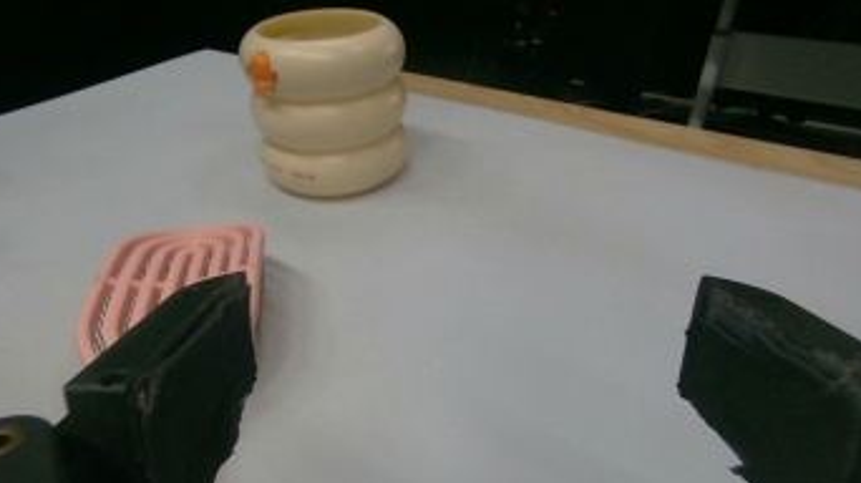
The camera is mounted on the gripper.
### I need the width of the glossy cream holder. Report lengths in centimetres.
9

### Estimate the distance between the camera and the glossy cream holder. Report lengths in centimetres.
30

